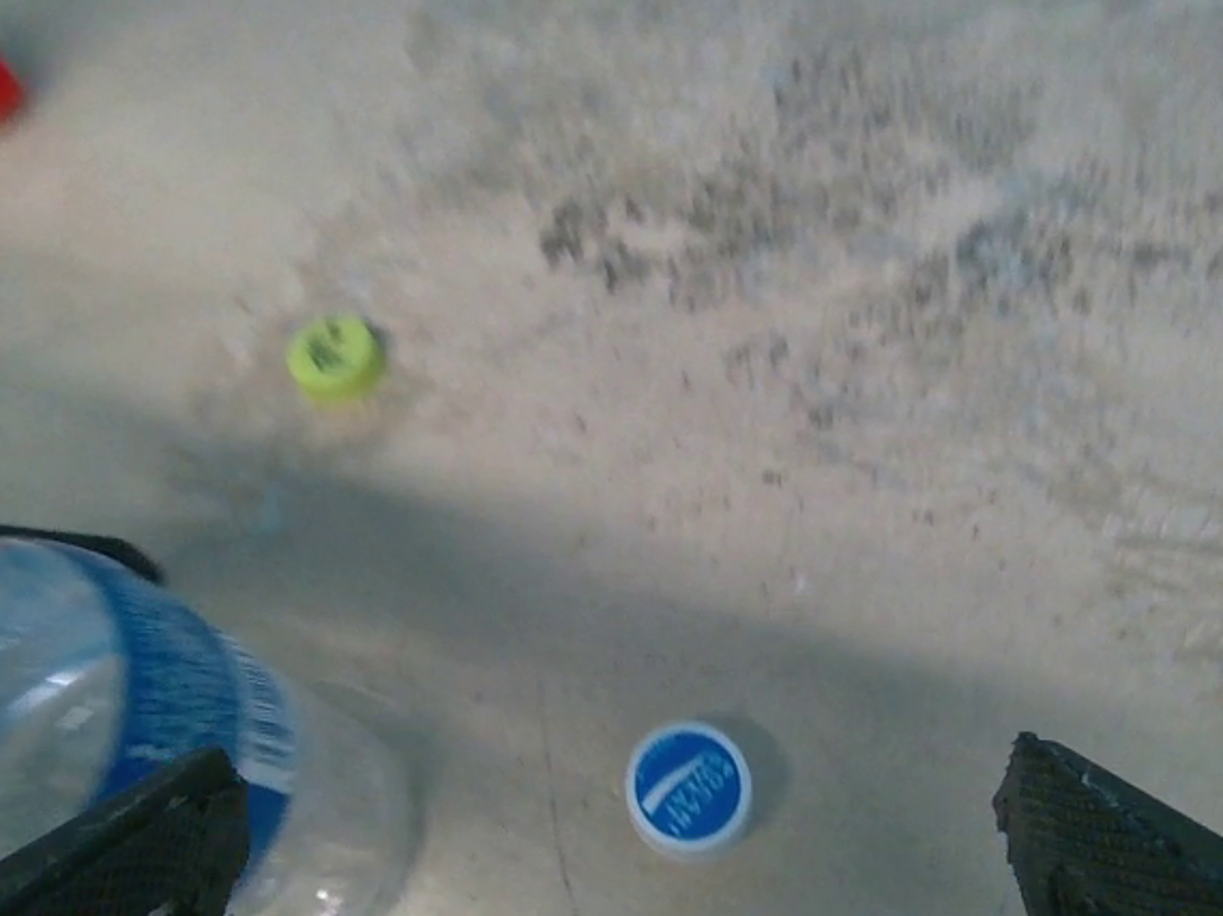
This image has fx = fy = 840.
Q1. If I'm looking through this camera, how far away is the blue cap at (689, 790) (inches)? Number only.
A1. 8

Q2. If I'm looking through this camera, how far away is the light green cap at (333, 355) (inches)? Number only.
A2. 11

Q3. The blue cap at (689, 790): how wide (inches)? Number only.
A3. 1

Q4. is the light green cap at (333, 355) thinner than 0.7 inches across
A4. No

